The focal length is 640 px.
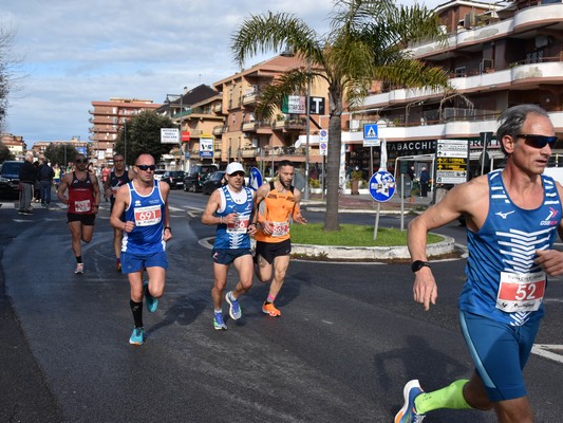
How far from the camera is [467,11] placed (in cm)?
4751

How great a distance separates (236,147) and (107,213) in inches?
2111

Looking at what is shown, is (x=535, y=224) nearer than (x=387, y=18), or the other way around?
(x=535, y=224)

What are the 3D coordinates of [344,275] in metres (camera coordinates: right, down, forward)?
(1.06, 1.07, 10.63)

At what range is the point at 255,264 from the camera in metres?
7.86

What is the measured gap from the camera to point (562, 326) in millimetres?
7272

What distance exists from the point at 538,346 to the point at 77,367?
4.37 metres

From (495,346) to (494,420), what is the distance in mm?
1452

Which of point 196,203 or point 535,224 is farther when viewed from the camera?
point 196,203

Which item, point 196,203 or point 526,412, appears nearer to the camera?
point 526,412

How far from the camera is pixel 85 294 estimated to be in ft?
28.1

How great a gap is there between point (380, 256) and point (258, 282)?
11.6 ft

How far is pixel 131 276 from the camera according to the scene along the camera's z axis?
20.5 ft

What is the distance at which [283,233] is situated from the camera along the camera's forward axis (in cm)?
769

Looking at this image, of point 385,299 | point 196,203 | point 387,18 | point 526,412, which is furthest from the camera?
point 196,203

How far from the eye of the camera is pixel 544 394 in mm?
4802

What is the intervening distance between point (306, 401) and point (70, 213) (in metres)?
6.62

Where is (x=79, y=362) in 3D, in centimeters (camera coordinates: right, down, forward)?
(-175, 130, 549)

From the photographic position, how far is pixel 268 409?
440 cm

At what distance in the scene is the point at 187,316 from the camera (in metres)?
7.42

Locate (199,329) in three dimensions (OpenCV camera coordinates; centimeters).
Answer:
(-88, 126, 681)

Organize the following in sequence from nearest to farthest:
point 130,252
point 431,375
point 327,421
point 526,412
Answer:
point 526,412, point 327,421, point 431,375, point 130,252

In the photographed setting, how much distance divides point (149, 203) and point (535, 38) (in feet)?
120
